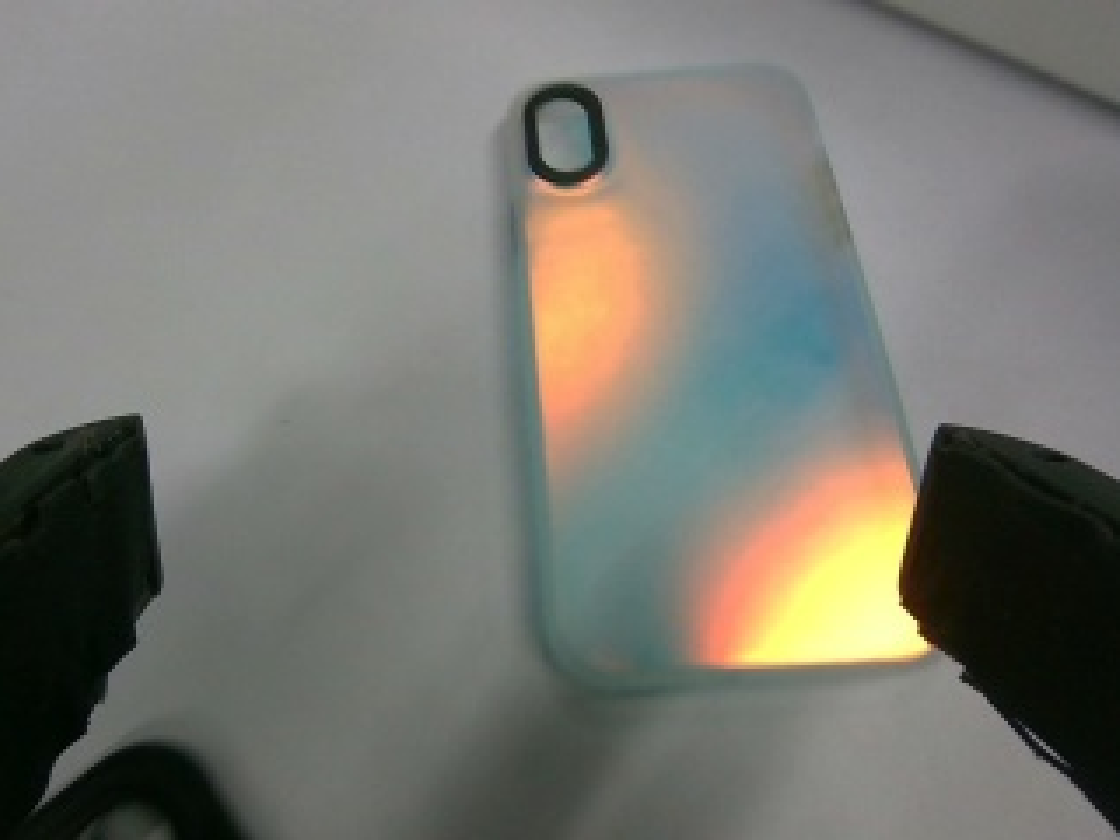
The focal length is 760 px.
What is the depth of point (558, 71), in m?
0.213
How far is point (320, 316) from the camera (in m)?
0.185
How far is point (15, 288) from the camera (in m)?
0.195
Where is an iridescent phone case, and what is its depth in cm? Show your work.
Location: (719, 428)
Edge pixels: (527, 390), (886, 362)
Apparent size = √((886 - 527)² + (390 - 362)²) = 360 px
Physical size ≈ 8.1 cm
Depth = focal length × physical size / apparent size = 760 × 8.1 / 360 = 17.1 cm
